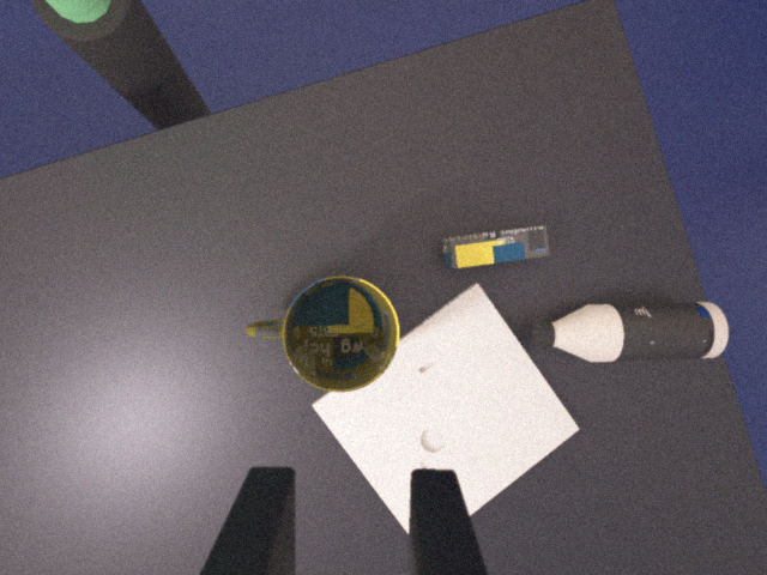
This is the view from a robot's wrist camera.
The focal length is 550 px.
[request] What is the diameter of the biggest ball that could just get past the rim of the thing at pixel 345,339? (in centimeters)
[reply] About 9.5 cm.
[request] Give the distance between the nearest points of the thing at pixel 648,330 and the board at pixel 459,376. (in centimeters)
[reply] About 1.4 cm.
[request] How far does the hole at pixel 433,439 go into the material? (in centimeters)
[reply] About 0.8 cm.
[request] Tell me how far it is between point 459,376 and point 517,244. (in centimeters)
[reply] About 15.2 cm.
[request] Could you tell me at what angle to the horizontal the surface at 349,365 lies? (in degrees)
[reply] About 84°.
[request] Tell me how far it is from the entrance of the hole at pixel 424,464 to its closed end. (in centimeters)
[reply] About 0.4 cm.
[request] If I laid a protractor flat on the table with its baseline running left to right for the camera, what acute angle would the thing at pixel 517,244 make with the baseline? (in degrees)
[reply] About 7°.
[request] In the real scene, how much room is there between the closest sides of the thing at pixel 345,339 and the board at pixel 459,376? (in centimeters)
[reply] About 1.4 cm.
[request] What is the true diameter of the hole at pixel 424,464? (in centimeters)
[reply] About 1.0 cm.
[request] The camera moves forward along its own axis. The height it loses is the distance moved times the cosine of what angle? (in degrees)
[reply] About 7°.
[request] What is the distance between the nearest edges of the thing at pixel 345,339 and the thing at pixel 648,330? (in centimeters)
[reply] About 16.4 cm.
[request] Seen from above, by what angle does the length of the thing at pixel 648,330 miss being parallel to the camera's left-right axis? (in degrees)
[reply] About 1°.
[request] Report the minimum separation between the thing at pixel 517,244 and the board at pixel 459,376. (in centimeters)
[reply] About 1.9 cm.
